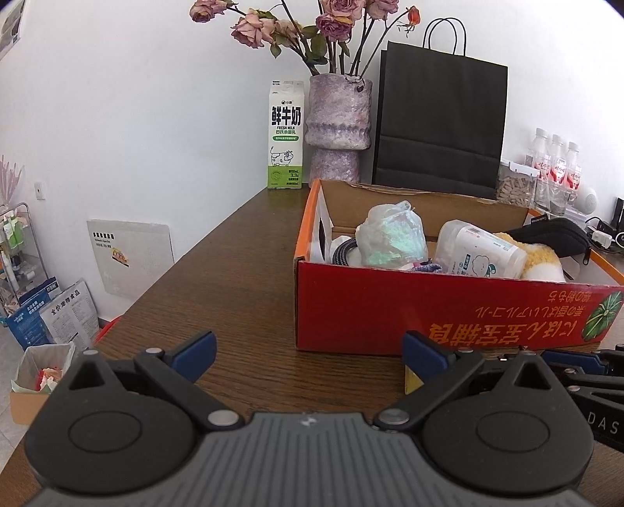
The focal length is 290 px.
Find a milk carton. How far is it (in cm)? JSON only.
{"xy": [287, 96], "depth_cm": 51.3}
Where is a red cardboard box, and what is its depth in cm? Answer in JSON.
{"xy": [347, 310], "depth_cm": 17.2}
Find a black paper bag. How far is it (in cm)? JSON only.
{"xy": [443, 104], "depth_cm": 45.7}
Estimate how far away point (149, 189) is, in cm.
77.0
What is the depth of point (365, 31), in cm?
39.1
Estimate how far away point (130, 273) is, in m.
0.931
